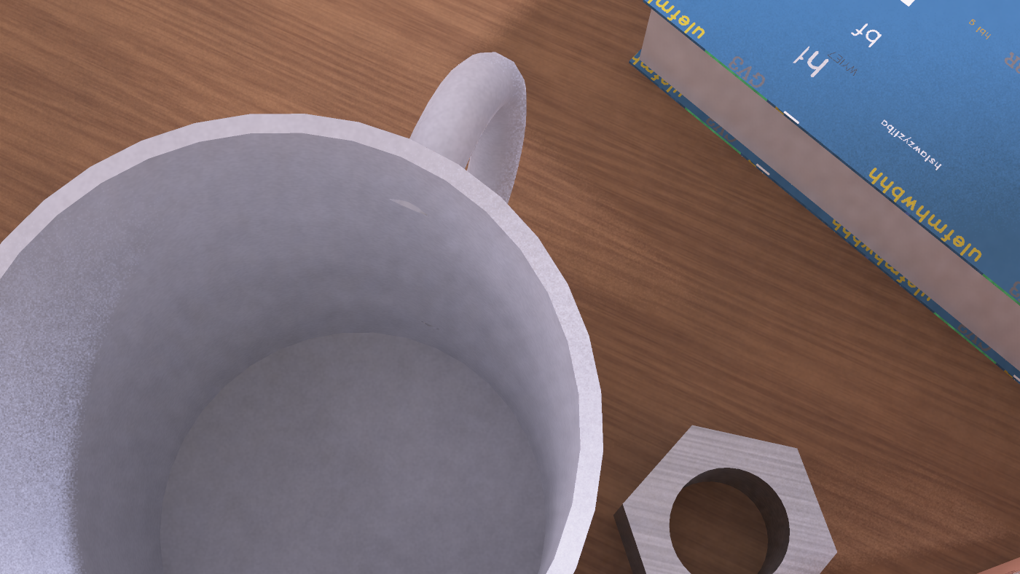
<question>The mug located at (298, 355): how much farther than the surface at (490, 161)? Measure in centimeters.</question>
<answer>The gap is 3.6 cm.</answer>
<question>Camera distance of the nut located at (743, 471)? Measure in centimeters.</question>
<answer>It's about 24.9 cm away.</answer>
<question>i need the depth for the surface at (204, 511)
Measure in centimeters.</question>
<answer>Somewhere near 26.0 cm.</answer>
